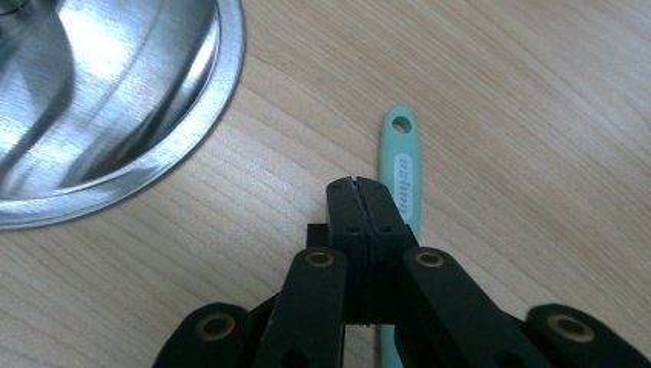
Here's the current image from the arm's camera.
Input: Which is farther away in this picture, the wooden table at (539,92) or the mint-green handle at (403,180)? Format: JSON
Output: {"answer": "wooden table"}
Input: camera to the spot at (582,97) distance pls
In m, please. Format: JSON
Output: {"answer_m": 0.148}
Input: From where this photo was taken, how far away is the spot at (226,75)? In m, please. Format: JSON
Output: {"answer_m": 0.127}
